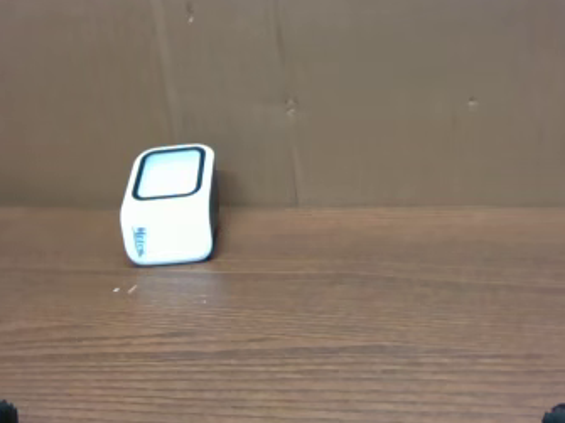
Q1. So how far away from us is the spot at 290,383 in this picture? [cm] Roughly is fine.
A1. roughly 37 cm

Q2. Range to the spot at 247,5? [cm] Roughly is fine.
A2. roughly 58 cm

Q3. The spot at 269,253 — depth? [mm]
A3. roughly 553 mm

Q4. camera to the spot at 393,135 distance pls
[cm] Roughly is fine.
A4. roughly 60 cm

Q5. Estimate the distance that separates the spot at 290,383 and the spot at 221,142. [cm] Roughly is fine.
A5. roughly 35 cm

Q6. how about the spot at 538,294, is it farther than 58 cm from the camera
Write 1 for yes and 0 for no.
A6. 0

